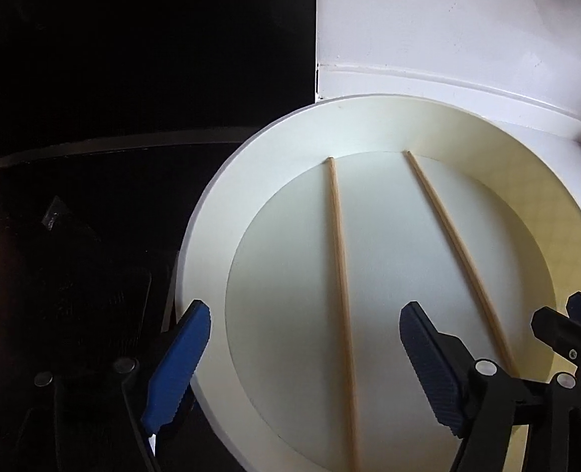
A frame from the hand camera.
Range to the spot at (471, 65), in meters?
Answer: 0.274 m
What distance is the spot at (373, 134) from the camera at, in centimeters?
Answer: 22.9 cm
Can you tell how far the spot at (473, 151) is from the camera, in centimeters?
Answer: 21.8 cm
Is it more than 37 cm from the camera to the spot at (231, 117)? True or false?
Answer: False
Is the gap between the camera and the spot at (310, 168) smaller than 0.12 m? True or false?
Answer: False
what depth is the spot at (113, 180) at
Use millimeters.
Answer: 276 mm
